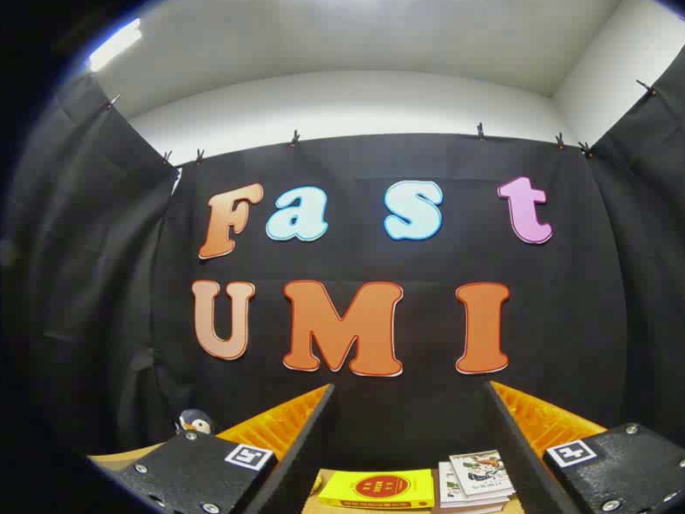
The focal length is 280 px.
Camera-to-black cloth wall near 587,319 range in cm?
61.9
Camera-to-spot at 346,447 range in cm?
67.8
Camera-to-spot at 405,446 range in cm?
63.6
Camera-to-spot at 462,288 range in cm?
77.0
Camera-to-spot at 424,123 range in cm?
172.2
